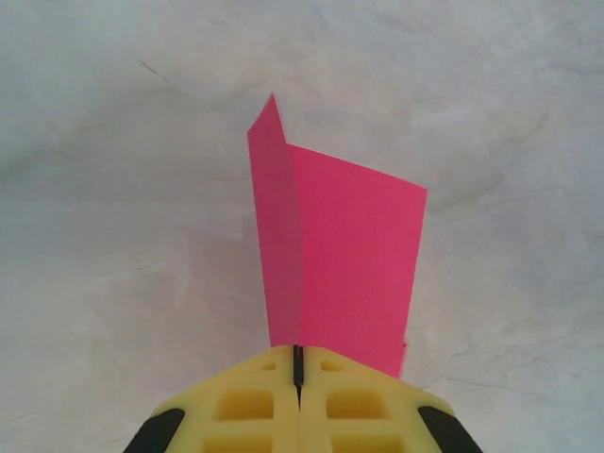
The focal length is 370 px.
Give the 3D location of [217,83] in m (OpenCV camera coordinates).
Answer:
(-0.049, -0.089, 0.228)

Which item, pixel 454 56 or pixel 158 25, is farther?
pixel 454 56

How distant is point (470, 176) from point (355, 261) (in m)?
0.13

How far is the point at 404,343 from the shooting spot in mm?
252

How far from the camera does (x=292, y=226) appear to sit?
9.01 inches

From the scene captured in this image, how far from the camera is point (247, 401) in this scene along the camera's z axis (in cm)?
7.0

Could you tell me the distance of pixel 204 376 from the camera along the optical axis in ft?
0.65

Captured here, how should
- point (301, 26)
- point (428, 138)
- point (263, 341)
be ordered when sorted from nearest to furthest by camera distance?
1. point (263, 341)
2. point (301, 26)
3. point (428, 138)

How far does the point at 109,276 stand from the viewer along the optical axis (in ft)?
0.62

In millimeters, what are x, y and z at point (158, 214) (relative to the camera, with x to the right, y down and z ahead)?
(-76, -7, 203)

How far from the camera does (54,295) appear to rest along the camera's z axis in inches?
7.07

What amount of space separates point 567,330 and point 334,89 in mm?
279

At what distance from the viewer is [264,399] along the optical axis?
0.07 meters

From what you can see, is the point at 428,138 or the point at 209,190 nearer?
the point at 209,190

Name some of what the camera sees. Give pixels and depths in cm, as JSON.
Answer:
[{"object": "table", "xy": [114, 284], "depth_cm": 19.0}, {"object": "paper plane", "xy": [340, 249], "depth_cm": 23.9}]

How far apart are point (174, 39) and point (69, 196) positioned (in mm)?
112

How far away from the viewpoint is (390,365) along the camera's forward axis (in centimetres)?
24.2

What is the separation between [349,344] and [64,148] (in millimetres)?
196
